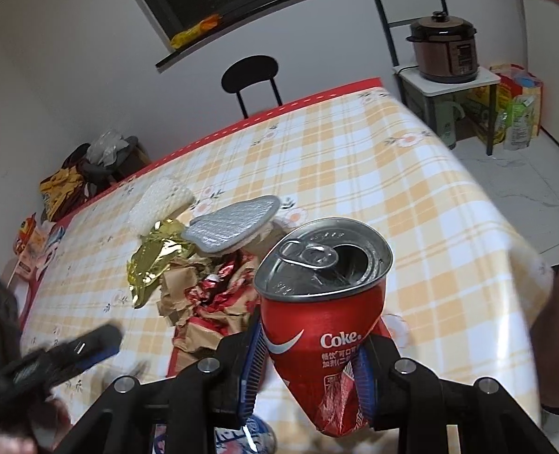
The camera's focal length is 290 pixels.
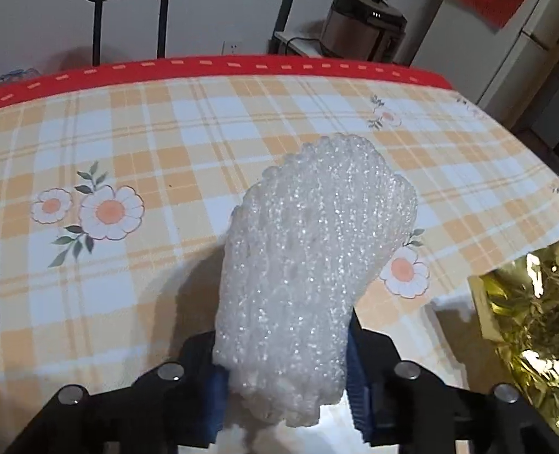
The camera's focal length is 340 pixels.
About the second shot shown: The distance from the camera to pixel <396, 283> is 196 millimetres.
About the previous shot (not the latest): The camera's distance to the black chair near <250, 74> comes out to 967 millimetres.
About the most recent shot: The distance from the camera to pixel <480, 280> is 161 millimetres.
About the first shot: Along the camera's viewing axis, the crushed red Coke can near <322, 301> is 85 millimetres out.
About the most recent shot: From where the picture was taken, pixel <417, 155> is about 286 millimetres away.
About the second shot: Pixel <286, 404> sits 88 millimetres from the camera.
